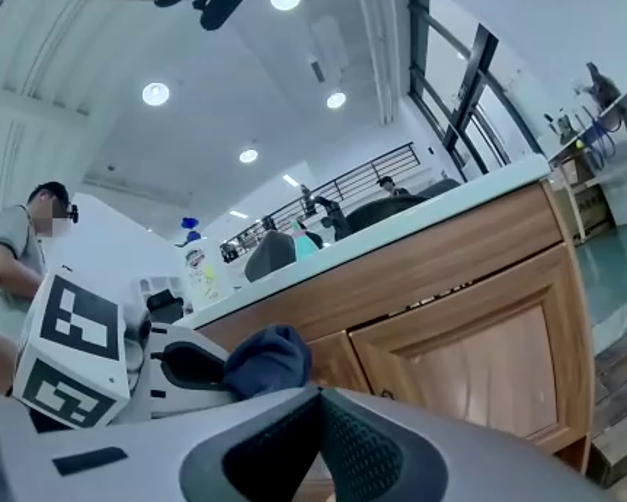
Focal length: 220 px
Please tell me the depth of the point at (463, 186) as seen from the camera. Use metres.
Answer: About 0.207 m.
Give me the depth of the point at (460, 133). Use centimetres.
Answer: About 367.7 cm.
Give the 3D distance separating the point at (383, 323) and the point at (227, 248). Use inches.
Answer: About 280.8 in.
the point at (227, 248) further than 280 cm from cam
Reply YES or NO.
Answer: YES.
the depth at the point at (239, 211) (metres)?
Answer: About 6.718 m.
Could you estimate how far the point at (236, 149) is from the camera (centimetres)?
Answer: About 541.6 cm.
